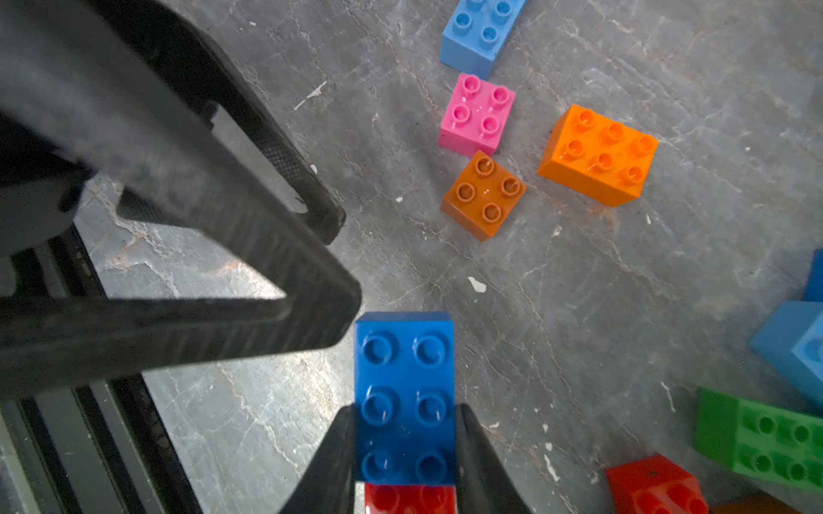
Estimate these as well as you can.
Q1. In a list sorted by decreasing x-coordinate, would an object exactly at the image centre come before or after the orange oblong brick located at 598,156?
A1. after

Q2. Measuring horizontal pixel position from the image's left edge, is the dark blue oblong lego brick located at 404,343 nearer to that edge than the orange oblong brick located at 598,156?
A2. yes

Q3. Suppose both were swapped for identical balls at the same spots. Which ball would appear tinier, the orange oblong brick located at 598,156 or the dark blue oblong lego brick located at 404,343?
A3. the orange oblong brick

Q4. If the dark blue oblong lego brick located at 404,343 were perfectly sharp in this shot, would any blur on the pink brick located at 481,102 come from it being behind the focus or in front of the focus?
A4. behind the focus

